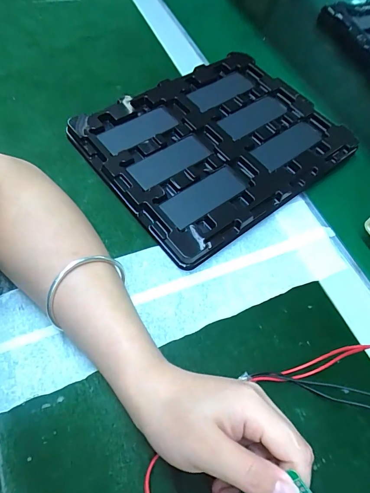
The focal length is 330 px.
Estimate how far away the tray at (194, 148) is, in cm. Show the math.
Opposite edges: (126, 207), (293, 89)
Real size: about 24.1 cm
Size in the image = sqrt((293 - 126)^2 + (207 - 89)^2) = 204 px
Distance = focal length * real size / size in the image = 330 * 24.1 / 204 = 39.0 cm
